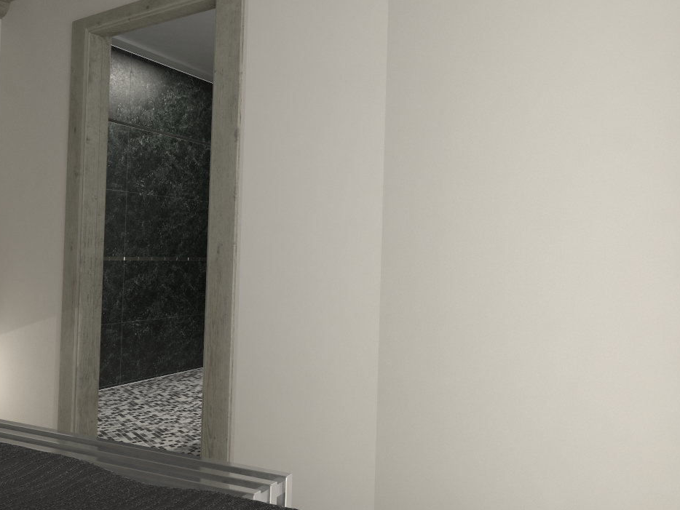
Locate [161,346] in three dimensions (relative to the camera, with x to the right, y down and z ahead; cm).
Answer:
(-159, 82, 600)

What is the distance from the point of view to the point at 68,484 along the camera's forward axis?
111 cm

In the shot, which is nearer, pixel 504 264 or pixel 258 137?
pixel 504 264

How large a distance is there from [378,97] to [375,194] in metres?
0.42

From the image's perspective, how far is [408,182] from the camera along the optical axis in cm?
264

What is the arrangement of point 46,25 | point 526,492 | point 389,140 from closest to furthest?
point 526,492
point 389,140
point 46,25

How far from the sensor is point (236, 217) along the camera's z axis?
10.2 ft

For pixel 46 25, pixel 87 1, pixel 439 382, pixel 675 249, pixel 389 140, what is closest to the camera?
pixel 675 249

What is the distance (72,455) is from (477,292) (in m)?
1.44

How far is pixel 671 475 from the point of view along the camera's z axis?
1964 mm

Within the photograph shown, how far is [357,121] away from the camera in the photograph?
2.79 m

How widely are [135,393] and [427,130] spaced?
375cm

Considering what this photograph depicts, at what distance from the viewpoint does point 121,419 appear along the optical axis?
14.9 feet

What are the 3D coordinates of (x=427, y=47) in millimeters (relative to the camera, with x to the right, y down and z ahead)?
(360, -858, 2592)

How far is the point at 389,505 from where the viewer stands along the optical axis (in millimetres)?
2680

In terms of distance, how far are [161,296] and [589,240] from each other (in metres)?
4.57

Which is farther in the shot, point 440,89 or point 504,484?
point 440,89

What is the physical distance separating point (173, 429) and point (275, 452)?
1514 mm

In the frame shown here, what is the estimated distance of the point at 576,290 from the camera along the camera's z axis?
2173mm

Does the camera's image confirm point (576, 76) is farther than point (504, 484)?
No

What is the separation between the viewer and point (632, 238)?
2.05 meters

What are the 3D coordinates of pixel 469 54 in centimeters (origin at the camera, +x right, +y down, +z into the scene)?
(51, -80, 246)

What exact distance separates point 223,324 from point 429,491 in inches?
49.1
